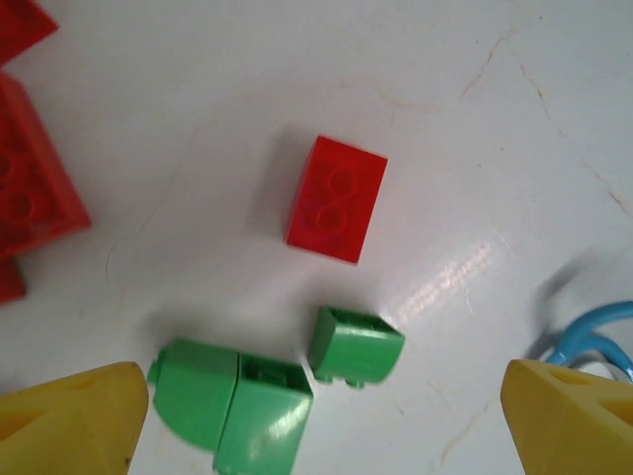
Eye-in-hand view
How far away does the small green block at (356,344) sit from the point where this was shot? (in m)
0.160
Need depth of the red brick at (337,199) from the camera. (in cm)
16.4
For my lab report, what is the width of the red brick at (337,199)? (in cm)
3.2
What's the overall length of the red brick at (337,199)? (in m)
0.047
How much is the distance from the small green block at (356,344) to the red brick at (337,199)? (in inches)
2.4
